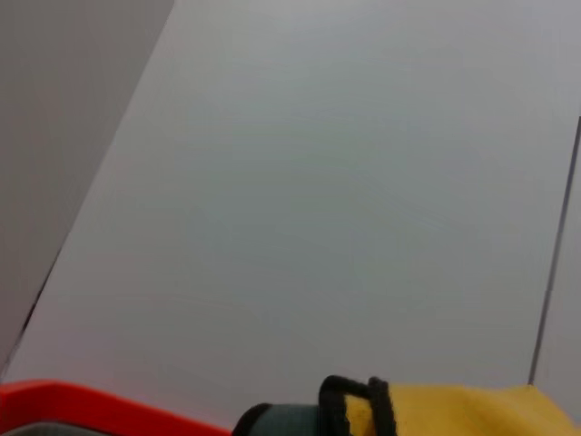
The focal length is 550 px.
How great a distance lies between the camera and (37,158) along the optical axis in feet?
1.774

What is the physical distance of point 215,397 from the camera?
527 millimetres

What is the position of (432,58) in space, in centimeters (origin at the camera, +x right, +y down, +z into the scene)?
(15.7, -17.2, 58.9)

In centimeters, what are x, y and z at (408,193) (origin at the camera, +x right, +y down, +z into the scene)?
(12.5, -2.7, 56.1)

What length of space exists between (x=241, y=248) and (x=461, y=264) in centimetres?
21.8

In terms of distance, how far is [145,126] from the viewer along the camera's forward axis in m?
0.592

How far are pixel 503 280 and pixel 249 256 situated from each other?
9.80 inches

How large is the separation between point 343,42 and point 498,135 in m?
0.190

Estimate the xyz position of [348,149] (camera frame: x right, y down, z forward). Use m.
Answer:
(0.066, -0.074, 0.575)

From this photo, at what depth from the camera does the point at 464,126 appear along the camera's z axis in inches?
22.51

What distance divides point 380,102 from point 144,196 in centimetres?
26.6

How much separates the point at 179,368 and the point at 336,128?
289mm

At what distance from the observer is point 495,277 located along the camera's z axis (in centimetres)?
54.0

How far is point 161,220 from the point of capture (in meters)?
0.567

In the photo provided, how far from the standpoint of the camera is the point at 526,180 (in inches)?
21.88

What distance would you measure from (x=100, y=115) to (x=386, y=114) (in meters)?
0.300

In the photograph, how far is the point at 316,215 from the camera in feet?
1.842

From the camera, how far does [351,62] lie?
1.953 ft
